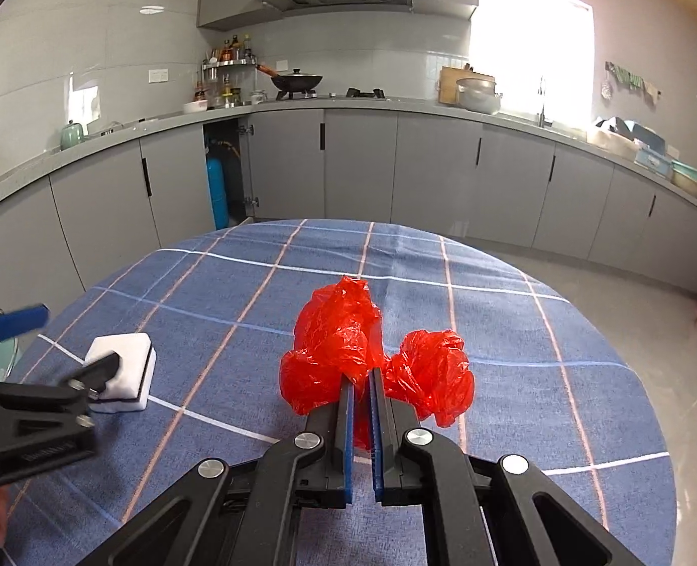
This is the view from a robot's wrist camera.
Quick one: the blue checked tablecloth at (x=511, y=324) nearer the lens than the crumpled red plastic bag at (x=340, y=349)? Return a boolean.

False

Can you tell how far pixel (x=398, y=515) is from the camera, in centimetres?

Estimated at 12.2cm.

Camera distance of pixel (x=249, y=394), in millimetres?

I'd estimate 191mm.

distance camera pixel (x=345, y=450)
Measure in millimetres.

Around 73mm.

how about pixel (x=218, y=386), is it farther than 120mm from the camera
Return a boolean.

True

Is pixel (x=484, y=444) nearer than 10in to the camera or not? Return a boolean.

True

